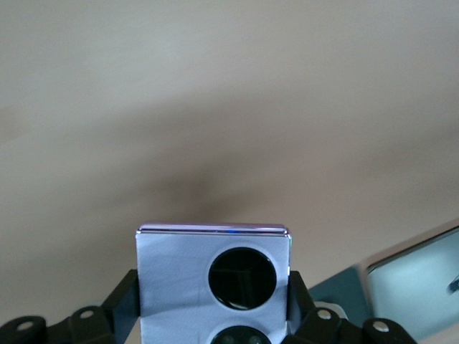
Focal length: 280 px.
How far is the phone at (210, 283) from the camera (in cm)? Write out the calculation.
True size ≈ 7.0 cm
Edges: (139, 283), (287, 283)
Apparent size = 287 - 139 = 148 px
Depth = focal length × true size / apparent size = 280 × 7.0 / 148 = 13.2 cm
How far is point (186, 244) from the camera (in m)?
0.128
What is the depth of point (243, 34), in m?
0.299
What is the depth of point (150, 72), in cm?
29.1
